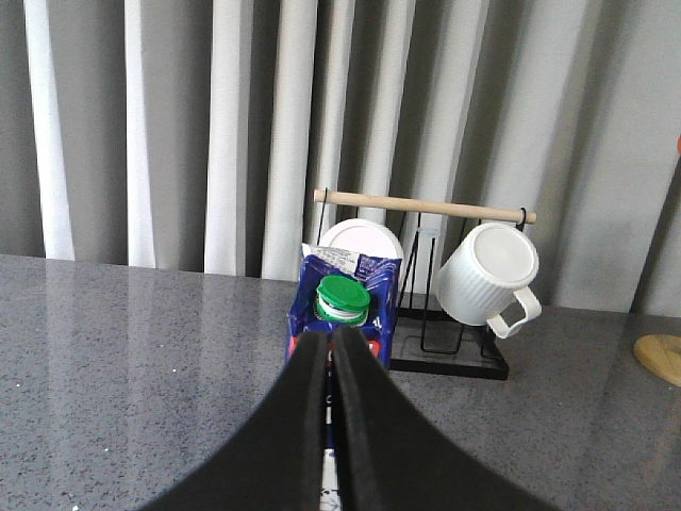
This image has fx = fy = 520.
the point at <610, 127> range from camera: 26.9 inches
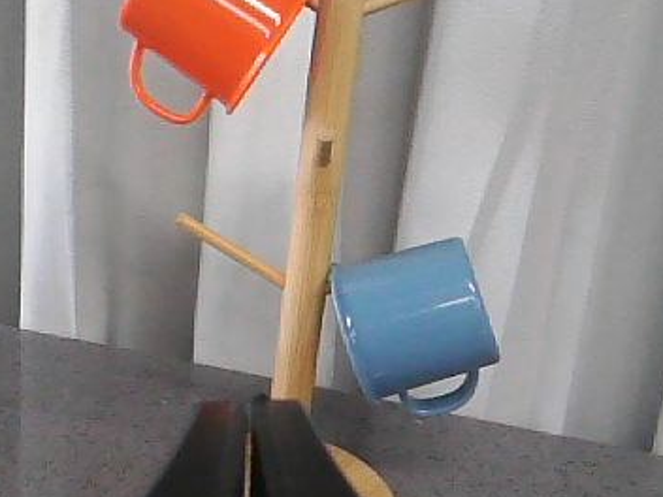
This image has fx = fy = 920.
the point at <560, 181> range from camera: 22.1 inches
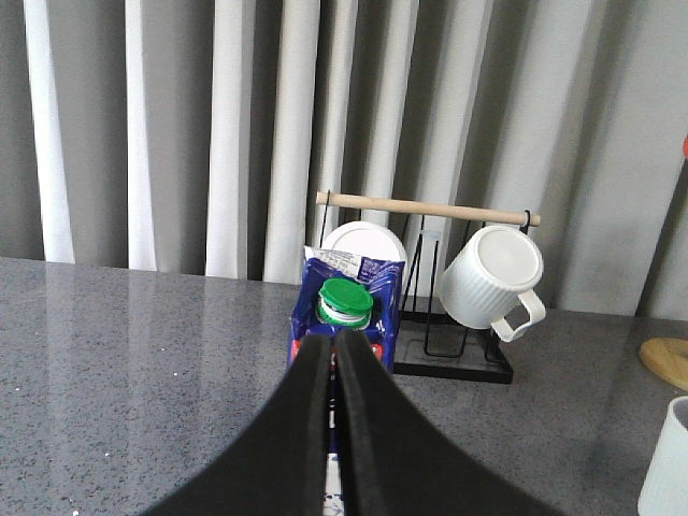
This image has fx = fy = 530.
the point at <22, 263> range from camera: 28.2 inches
